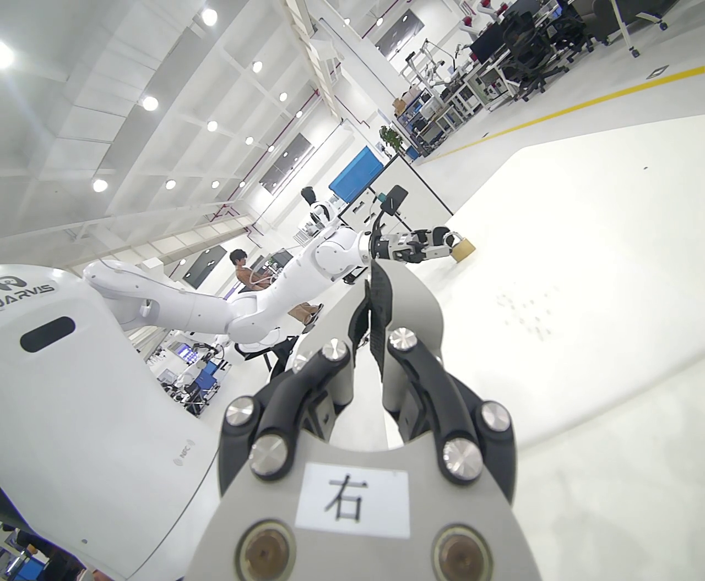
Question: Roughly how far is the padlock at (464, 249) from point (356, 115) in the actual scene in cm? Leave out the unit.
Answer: 595

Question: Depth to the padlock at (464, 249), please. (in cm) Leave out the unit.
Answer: 52

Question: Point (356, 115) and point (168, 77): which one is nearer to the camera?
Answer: point (168, 77)

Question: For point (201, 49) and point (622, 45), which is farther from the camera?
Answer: point (201, 49)

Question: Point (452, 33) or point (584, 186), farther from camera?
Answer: point (452, 33)

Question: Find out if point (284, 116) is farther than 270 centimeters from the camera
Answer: Yes.

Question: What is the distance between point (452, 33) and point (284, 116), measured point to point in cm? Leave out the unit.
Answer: 360

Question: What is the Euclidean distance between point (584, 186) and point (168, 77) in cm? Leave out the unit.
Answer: 413

